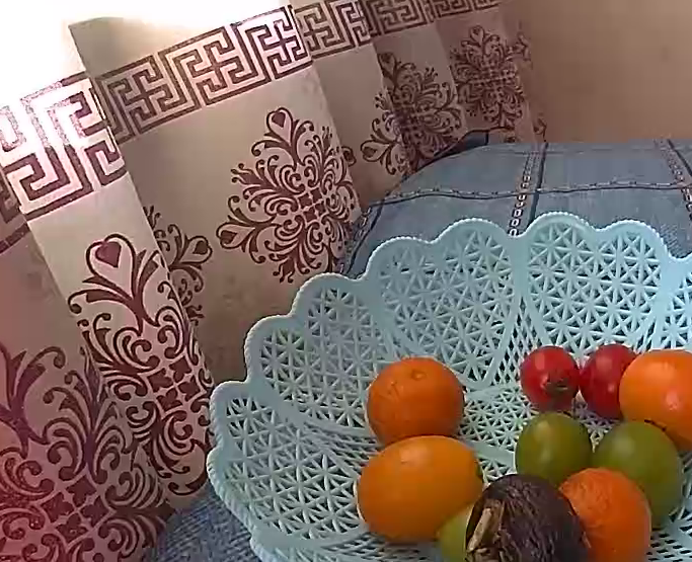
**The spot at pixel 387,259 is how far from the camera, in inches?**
11.5 in

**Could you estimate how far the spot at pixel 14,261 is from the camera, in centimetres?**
18.0 cm

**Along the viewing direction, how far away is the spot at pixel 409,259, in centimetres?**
29.3 cm

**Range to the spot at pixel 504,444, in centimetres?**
23.4 cm

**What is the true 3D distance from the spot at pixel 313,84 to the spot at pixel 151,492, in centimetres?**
32.1 cm

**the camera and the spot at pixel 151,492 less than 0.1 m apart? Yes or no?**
no

